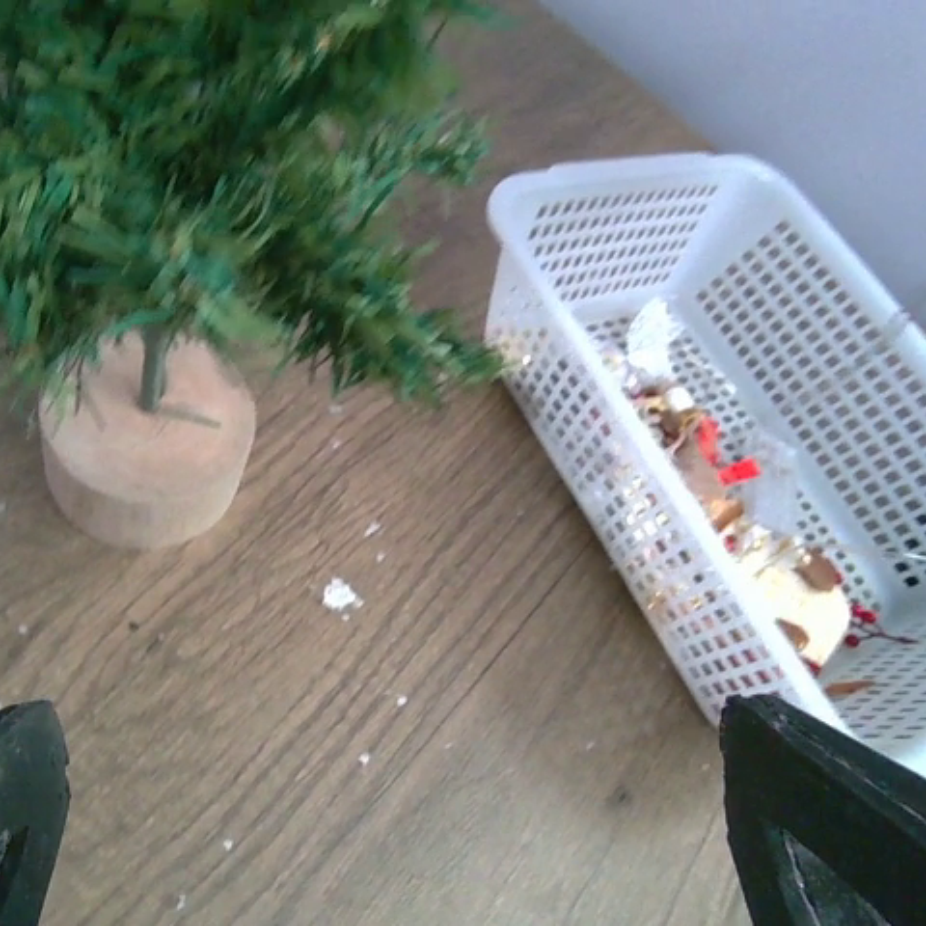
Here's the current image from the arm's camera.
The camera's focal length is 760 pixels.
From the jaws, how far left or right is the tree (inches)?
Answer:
1.8 inches to the left to line up with the tree.
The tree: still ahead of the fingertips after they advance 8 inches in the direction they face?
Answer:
No.
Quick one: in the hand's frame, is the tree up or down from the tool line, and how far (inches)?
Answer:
Around 2.5 inches up, I think.
